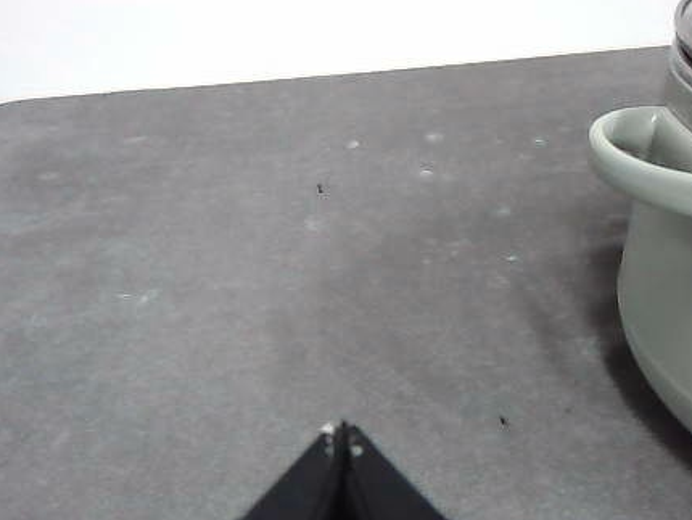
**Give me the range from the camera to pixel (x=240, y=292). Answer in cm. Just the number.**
39.8

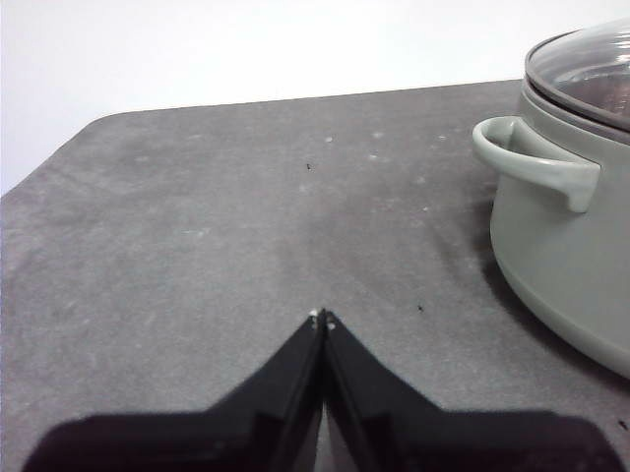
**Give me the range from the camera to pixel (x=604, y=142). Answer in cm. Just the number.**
19.4

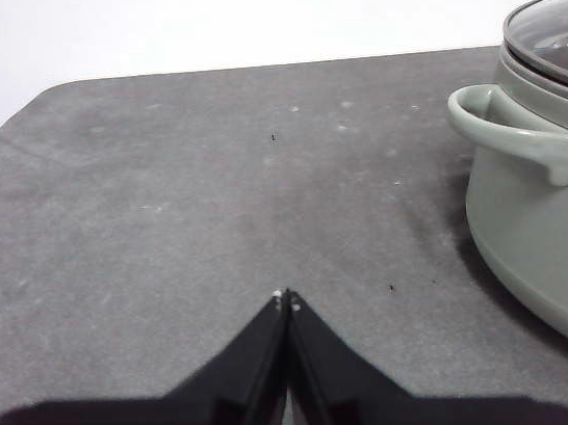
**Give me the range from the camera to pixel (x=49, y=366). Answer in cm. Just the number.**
26.8

